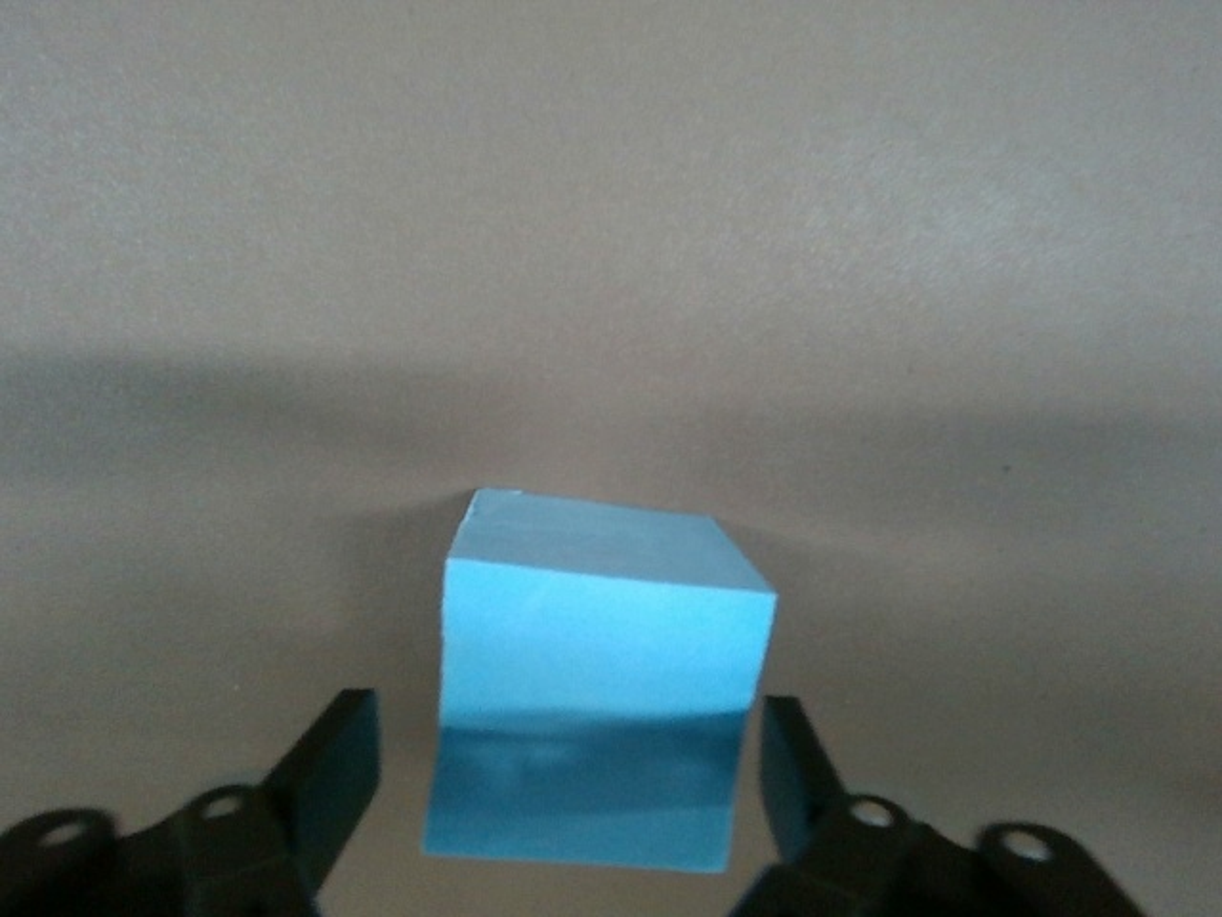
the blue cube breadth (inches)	2.3
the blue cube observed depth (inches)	5.4
